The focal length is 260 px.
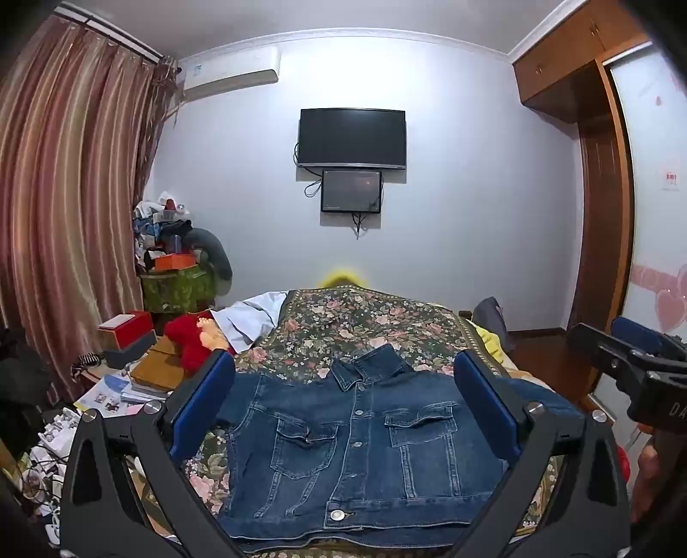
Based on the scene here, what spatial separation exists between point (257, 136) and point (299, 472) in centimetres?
203.2

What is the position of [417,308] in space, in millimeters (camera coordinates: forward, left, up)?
(1067, -307, -133)

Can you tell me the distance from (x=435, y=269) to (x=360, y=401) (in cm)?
148.8

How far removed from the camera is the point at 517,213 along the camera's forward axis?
173.0 centimetres

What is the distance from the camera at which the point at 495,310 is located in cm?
173.7

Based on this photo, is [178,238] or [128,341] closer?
[128,341]

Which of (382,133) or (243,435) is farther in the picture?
(382,133)

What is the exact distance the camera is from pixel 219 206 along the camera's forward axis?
72.25 inches

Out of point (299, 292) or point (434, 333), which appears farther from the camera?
point (299, 292)

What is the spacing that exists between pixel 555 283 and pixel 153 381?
279.5 cm

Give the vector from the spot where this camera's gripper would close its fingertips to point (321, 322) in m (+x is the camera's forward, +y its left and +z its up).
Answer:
(0.838, 0.080, -0.137)

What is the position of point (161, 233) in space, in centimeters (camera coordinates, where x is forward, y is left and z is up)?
(157.2, 132.8, 31.5)

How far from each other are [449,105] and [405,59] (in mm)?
528

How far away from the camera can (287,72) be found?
1.593 m

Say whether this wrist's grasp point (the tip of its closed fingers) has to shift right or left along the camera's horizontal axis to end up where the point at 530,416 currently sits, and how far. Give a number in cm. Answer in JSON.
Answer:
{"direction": "right", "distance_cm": 6.1}

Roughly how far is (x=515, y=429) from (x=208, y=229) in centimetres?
216.9

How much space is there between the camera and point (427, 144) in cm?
167.6

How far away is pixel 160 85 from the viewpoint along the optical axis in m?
1.385

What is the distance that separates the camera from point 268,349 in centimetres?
73.3

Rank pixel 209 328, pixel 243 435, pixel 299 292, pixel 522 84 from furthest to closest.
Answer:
pixel 522 84 > pixel 299 292 > pixel 209 328 > pixel 243 435

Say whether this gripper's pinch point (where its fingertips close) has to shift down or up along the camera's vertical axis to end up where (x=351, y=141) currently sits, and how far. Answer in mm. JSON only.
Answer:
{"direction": "up", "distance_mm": 959}

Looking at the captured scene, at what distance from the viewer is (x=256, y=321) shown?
926 mm

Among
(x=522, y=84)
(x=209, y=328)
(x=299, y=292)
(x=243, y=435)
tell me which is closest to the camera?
(x=243, y=435)

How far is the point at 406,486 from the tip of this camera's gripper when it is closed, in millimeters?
275

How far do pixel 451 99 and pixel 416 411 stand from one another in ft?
6.883

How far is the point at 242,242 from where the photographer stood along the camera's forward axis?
1.888 meters

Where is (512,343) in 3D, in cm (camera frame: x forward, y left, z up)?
(163.0, -125.9, -49.7)
